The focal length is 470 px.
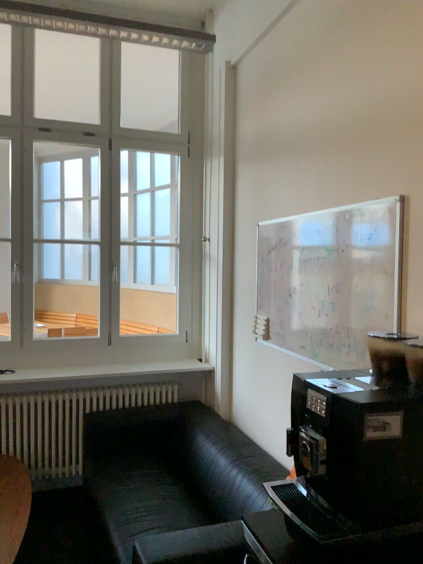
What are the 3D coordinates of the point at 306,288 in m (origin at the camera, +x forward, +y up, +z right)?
(2.21, -0.06, 0.45)

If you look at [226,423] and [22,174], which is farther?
[22,174]

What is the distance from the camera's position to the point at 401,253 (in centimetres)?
160

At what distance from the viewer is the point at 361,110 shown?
1816 millimetres

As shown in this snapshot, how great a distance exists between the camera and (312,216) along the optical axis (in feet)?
7.03

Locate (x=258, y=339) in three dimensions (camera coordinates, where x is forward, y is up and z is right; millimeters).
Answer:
(2795, -378, 281)

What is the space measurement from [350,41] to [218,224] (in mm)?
1581

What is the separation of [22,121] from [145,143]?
90 cm

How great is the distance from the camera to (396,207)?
5.34ft

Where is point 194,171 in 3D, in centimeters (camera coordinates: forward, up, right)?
(377, 84, -13)

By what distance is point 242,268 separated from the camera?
304 centimetres

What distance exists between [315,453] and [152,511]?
1350 millimetres

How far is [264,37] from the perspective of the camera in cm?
265

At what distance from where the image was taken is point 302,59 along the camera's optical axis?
226cm

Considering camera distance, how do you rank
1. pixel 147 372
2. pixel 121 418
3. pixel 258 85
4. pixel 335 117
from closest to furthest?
pixel 335 117 < pixel 258 85 < pixel 121 418 < pixel 147 372

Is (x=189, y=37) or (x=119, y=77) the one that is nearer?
(x=189, y=37)

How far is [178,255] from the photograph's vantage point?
151 inches

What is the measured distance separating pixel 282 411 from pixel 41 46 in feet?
11.7

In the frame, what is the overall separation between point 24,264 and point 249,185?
171 centimetres

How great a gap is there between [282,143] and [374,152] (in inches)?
31.6

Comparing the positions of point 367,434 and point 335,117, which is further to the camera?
point 335,117

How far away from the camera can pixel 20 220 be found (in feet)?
11.0

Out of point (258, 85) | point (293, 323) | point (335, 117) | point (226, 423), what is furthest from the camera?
point (226, 423)
